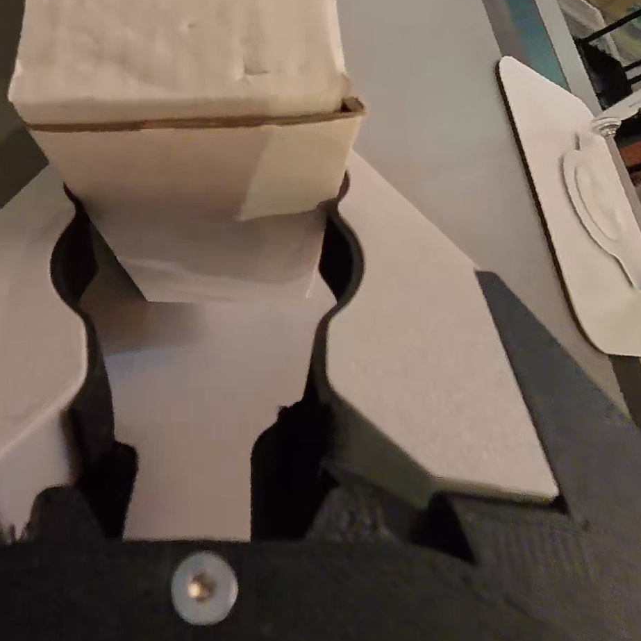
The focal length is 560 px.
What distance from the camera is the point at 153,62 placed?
74mm

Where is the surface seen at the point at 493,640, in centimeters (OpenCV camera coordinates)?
(1.3, 2.5, 5.7)

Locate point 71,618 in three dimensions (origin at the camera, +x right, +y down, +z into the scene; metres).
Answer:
(-0.022, 0.024, 0.051)

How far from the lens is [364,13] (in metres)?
0.314

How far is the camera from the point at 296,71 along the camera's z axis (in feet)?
0.253

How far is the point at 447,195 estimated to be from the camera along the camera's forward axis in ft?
1.072

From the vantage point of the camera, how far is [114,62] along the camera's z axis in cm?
7.3

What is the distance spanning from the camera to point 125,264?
13.2cm

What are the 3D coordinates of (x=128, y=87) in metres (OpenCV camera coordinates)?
(-0.028, -0.034, 0.073)

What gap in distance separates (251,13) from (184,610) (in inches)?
2.97

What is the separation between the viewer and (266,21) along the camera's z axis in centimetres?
7.8

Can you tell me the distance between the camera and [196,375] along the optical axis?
185mm

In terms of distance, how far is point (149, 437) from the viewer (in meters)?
0.169
